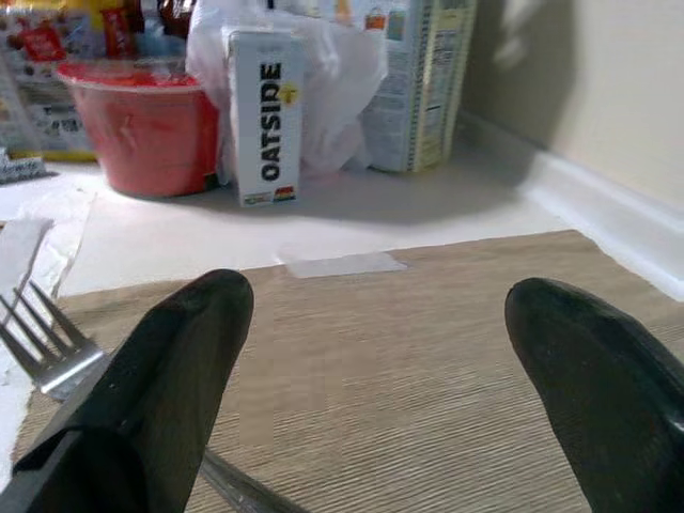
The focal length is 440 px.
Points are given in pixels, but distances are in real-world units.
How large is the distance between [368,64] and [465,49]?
0.367 feet

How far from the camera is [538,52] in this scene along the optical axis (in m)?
0.354

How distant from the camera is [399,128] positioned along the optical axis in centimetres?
34.8

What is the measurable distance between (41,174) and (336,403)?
0.317 meters

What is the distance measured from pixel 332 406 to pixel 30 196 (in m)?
0.282

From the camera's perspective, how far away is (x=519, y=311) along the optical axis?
0.303 feet

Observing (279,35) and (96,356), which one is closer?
(96,356)

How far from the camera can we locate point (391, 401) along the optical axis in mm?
178

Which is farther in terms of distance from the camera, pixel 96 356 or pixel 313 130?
pixel 313 130

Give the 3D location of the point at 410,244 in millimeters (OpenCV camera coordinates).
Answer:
(43, -7, 284)

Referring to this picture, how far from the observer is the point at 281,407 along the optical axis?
172 mm

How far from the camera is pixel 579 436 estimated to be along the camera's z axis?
0.075 metres

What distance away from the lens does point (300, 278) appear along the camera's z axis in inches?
9.69

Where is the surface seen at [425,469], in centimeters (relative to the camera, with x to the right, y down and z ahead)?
(2.9, 7.7, 15.4)

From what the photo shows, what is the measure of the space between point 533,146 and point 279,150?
0.218 meters

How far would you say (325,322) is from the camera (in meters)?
0.216

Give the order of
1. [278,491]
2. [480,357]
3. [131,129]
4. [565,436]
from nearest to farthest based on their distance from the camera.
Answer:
[565,436], [278,491], [480,357], [131,129]

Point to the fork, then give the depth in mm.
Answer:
[71, 369], 180 mm
